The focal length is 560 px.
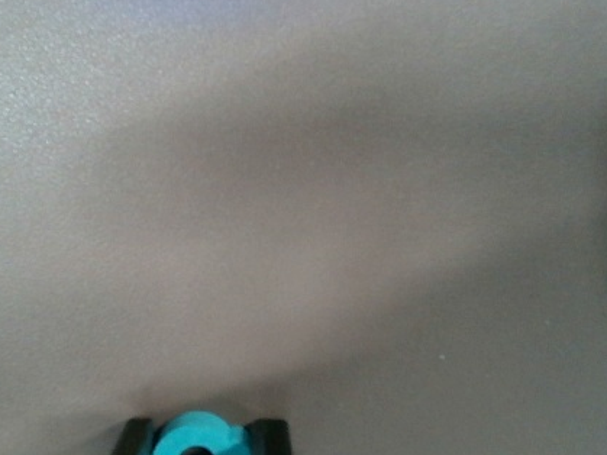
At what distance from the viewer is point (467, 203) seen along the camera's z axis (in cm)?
14.5

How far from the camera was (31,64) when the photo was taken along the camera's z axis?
0.420 ft

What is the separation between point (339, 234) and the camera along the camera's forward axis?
14.4 cm

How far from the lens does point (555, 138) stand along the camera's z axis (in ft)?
0.473

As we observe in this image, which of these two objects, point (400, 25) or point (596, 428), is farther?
point (596, 428)

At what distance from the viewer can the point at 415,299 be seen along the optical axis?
0.490 ft

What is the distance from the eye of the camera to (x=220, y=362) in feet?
0.485

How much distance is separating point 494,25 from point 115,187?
9.8 cm

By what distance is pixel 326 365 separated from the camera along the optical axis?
0.151m

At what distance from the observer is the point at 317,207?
142 mm

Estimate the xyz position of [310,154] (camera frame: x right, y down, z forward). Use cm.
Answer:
(0.1, -1.8, 13.9)

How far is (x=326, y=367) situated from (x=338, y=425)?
0.71 inches

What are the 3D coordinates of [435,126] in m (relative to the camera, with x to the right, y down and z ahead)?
(0.032, -0.024, 0.141)

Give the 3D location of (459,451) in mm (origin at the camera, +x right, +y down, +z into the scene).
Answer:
(44, 63, 160)

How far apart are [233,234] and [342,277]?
0.099 ft

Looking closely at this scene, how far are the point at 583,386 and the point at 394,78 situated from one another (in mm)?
99

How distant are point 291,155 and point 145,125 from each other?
0.036 m

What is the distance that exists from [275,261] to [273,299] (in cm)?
1.0

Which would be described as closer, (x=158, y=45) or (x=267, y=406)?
(x=158, y=45)

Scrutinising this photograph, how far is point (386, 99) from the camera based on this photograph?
0.454 ft
